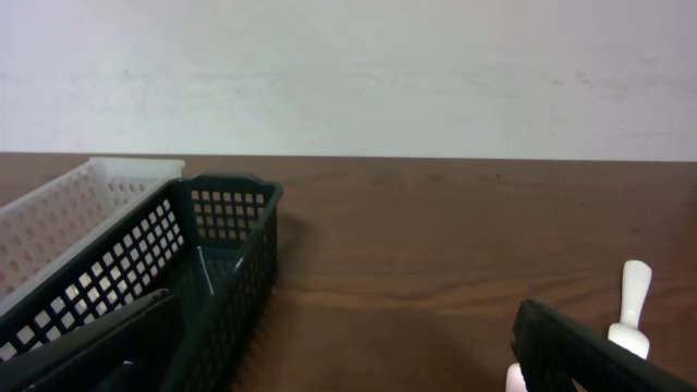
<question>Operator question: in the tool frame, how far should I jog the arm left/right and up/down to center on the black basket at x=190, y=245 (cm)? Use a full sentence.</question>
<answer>The alignment correction needed for the black basket at x=190, y=245 in the gripper's own frame is 17.3 centimeters to the left and 14.2 centimeters down.</answer>
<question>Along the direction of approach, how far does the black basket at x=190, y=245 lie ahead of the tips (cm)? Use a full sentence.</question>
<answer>The gripper's remaining advance to be level with the black basket at x=190, y=245 is 25.8 centimeters.</answer>
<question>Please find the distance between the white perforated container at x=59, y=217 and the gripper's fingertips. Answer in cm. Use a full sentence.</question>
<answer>The Euclidean distance from the gripper fingertips to the white perforated container is 39.4 centimeters.</answer>
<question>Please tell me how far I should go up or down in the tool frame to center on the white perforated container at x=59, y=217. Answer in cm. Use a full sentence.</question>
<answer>The up/down offset of the white perforated container at x=59, y=217 from the tool axis, in the gripper's frame, is 9.9 centimeters down.</answer>
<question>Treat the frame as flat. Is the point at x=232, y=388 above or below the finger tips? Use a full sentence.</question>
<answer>In the frame, the point at x=232, y=388 is below the finger tips.</answer>
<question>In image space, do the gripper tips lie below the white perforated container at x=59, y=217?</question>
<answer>Yes.</answer>
